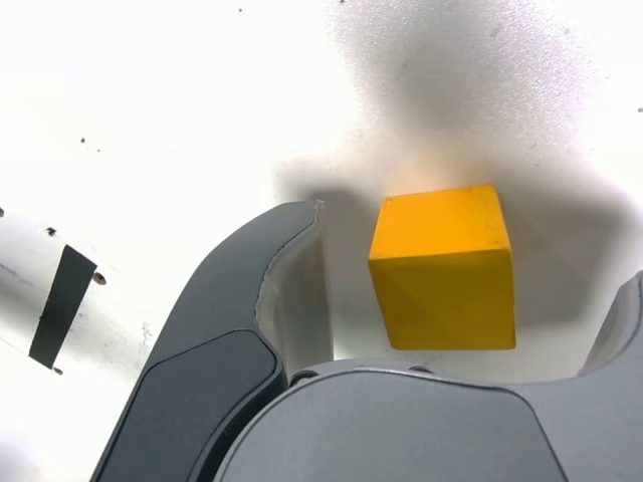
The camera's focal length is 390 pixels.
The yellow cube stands 4cm high.
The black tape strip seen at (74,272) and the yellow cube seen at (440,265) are 21cm apart.
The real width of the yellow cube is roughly 4cm.
